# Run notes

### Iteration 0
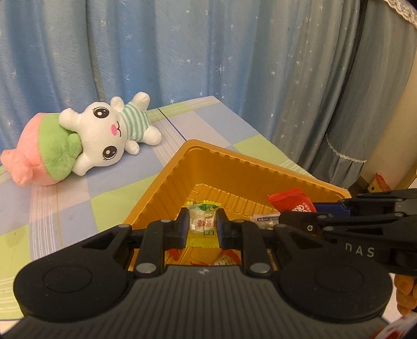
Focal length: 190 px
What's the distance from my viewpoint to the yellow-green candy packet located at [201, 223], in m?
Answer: It's 0.146m away.
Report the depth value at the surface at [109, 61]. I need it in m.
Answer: 0.417m or so.
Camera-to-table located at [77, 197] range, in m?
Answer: I'd say 0.295m.

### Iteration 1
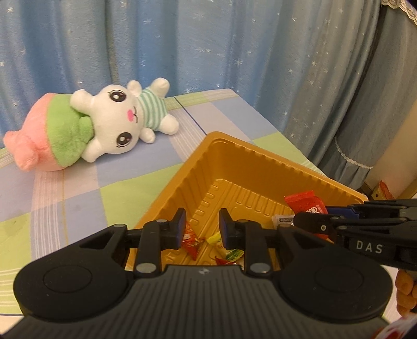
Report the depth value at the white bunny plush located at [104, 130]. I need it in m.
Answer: Approximately 0.285m.
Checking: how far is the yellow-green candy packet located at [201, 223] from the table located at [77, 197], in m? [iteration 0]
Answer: Estimated: 0.271m.
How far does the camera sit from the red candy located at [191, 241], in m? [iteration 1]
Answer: 0.214m.
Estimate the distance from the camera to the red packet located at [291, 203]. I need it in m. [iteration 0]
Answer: It's 0.168m away.
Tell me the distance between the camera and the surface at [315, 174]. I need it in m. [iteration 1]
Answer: The surface at [315, 174] sits about 0.241m away.
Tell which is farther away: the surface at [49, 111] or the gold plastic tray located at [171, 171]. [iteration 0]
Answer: I think the surface at [49, 111].
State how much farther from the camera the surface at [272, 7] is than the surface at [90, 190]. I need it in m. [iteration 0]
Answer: Estimated 0.178m.
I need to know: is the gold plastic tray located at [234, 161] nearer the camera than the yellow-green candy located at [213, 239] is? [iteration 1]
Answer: no
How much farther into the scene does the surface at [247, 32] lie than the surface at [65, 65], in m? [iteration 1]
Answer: Something like 0.143m.
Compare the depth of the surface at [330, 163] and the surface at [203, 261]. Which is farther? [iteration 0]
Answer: Looks like the surface at [330, 163].
